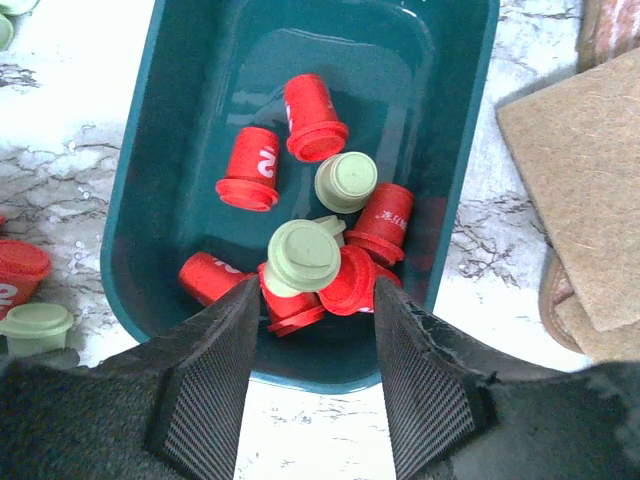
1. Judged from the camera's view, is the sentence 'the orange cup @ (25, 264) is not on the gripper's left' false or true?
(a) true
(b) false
(b)
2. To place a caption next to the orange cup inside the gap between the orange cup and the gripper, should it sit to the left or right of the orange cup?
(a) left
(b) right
(b)
